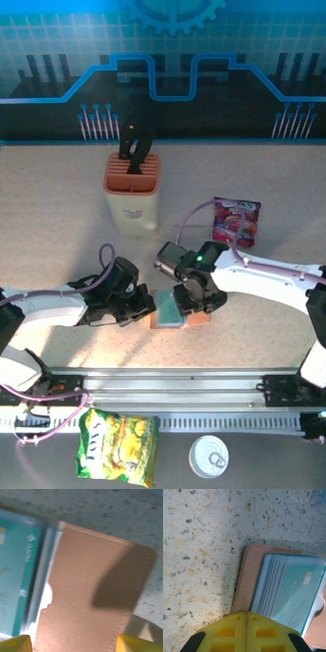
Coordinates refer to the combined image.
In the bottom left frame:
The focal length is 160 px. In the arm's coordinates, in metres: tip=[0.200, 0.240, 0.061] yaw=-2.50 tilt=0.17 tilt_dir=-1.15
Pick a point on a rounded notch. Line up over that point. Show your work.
Rounded notch: pixel (46, 600)
Where the gripper would land: (71, 618)
Error right in the image ~ -0.019 m
Error up in the image ~ 0.012 m
Image right, in the arm's axes = (cos(yaw), sin(yaw)) = (cos(-2.50), sin(-2.50)) = (-0.801, -0.598)
Image up, in the arm's axes = (-sin(yaw), cos(yaw)) = (0.598, -0.801)
Move = error right * image right + error up * image up = -0.019 * (-0.801, -0.598) + 0.012 * (0.598, -0.801) = (0.022, 0.002) m
Target = tip + move = (0.200, 0.240) + (0.022, 0.002) = (0.222, 0.242) m
Distance to move = sqrt(0.022**2 + 0.002**2) = 0.022 m
Lined up before the move (within 0.02 m)? 0.022 >= 0.02, so no
